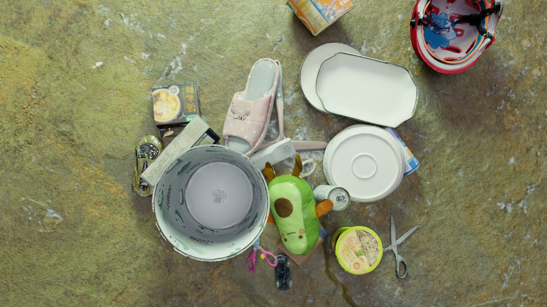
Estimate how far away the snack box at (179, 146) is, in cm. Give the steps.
Endpoints: (149, 185), (209, 126)
Actual span ~ 19.8 cm
Span in the image = sqrt((209 - 149)**2 + (185 - 126)**2) = 84 px
Focal length ~ 390 px
Distance = focal length * actual span / span in the image = 390 * 19.8 / 84 = 91.9 cm
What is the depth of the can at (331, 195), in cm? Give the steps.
Endpoints: (313, 193), (349, 198)
Actual span ~ 9.0 cm
Span in the image = sqrt((349 - 313)**2 + (198 - 193)**2) = 36 px
Distance = focal length * actual span / span in the image = 390 * 9.0 / 36 = 97.5 cm
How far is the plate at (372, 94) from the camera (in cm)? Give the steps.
Endpoints: (316, 77), (416, 102)
Actual span ~ 26.3 cm
Span in the image = sqrt((416 - 316)**2 + (102 - 77)**2) = 103 px
Distance = focal length * actual span / span in the image = 390 * 26.3 / 103 = 99.6 cm
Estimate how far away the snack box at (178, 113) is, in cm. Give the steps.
Endpoints: (174, 83), (174, 136)
Actual span ~ 13.4 cm
Span in the image = 136 - 83 = 53 px
Distance = focal length * actual span / span in the image = 390 * 13.4 / 53 = 98.6 cm
